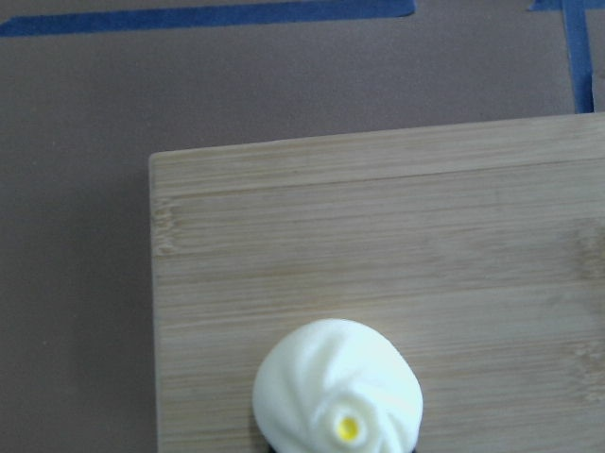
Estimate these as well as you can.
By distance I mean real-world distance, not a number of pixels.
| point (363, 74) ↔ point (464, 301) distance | 11 centimeters. |
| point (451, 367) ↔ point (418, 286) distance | 3 centimeters. |
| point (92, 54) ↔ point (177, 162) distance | 7 centimeters. |
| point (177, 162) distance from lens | 17 centimeters. |
